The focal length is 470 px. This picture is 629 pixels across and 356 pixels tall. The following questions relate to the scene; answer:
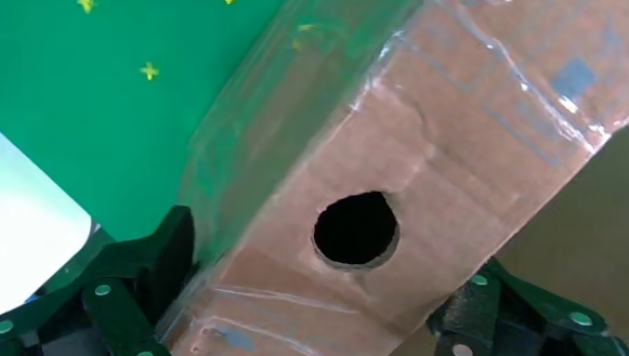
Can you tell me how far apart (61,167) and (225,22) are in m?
0.168

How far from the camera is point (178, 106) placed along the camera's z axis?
32.4 centimetres

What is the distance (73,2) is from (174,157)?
122 mm

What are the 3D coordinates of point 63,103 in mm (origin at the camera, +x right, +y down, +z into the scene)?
(-180, -54, 322)

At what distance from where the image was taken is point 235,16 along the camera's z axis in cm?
30.2

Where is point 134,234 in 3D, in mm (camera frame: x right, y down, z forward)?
(-144, 45, 362)

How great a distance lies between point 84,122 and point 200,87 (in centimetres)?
9.1

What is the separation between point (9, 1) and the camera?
29.9 centimetres

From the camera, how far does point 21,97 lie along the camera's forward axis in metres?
0.322

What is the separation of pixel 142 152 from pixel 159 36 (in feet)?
0.275

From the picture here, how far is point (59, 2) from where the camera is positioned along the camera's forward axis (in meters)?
0.299

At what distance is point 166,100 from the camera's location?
0.322 metres

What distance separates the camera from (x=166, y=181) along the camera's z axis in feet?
1.136

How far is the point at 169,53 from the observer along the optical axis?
1.016 ft

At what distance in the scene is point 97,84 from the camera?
0.317m

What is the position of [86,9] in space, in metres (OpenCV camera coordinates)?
(-0.150, -0.111, 0.300)
